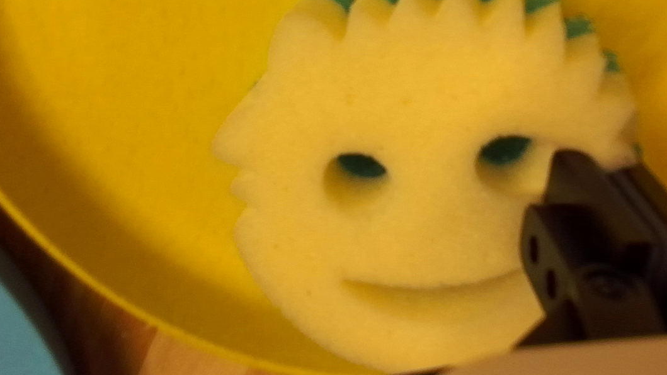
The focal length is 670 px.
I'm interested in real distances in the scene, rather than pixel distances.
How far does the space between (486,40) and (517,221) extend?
0.142 feet

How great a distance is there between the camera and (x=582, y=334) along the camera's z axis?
10.4cm

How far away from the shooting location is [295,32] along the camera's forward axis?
14.7 cm

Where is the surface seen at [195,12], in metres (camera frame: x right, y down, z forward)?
(-0.037, -0.047, 0.179)

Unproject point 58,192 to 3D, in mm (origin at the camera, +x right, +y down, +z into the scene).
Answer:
(-80, 1, 193)

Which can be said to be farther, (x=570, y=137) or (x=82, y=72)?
(x=82, y=72)

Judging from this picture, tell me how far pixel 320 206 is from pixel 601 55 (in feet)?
0.23

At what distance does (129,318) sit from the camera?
231mm

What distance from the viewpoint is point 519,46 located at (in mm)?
143

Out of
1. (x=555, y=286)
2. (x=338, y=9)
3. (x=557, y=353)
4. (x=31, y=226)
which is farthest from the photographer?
(x=31, y=226)

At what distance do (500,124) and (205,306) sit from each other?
0.360ft

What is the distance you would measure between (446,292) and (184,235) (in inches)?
3.35

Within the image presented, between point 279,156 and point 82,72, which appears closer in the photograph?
point 279,156

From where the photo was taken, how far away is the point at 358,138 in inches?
6.06

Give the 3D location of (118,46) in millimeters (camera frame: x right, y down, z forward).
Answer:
(-59, -38, 184)

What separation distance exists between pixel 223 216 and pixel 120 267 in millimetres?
34

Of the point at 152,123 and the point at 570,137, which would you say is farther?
the point at 152,123

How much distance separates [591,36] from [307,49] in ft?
0.20

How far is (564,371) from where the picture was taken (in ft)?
0.25

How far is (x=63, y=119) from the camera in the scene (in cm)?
19.3

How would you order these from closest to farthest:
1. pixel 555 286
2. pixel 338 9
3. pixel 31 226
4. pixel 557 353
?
pixel 557 353 → pixel 555 286 → pixel 338 9 → pixel 31 226

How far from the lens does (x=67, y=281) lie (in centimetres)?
22.4

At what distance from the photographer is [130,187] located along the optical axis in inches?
7.98
